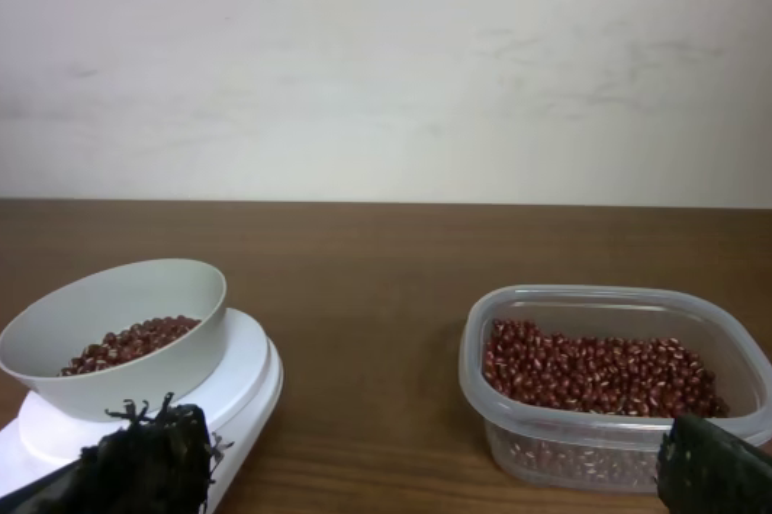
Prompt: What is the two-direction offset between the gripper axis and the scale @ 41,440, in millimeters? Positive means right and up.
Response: (-224, -129)

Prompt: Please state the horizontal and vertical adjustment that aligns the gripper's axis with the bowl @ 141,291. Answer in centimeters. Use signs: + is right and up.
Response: (-21.4, -8.6)

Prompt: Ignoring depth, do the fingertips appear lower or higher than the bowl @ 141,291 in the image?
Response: lower

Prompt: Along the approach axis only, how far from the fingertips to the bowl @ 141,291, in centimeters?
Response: 22.0

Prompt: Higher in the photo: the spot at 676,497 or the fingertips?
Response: the fingertips

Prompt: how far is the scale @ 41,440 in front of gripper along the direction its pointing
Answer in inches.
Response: 4.8

